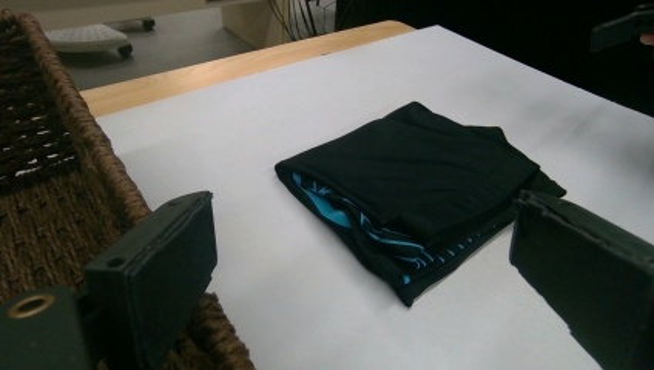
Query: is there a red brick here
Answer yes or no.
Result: no
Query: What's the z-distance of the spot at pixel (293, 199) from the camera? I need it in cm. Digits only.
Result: 28
